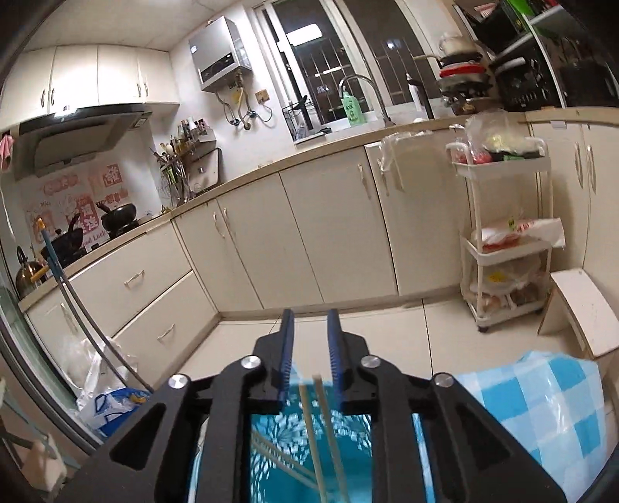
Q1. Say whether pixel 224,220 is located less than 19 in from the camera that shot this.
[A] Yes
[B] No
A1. [B] No

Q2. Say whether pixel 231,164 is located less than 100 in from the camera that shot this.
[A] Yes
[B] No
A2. [A] Yes

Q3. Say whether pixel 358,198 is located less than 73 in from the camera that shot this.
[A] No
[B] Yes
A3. [B] Yes

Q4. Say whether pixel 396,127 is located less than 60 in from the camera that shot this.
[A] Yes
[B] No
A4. [A] Yes

